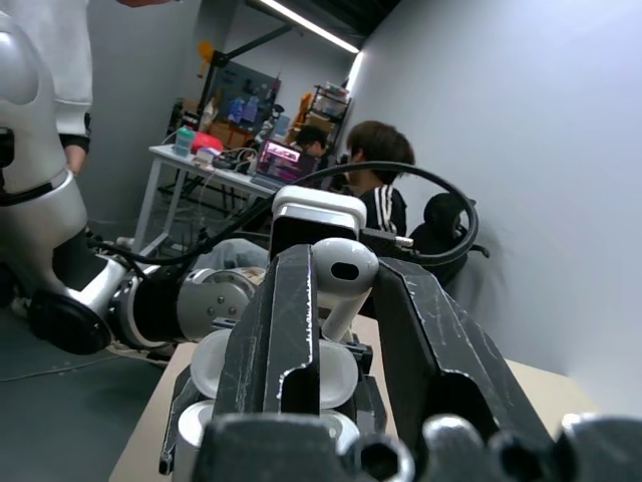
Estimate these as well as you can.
Q1. the surface at <36, 99> or the surface at <406, 281> nearer to camera
A. the surface at <406, 281>
B. the surface at <36, 99>
A1. A

Q2. the surface at <29, 319> or the surface at <285, 295> nearer to camera
A. the surface at <285, 295>
B. the surface at <29, 319>
A2. A

Q3. the surface at <292, 333> or the surface at <203, 271> nearer to camera
A. the surface at <203, 271>
B. the surface at <292, 333>
A3. B

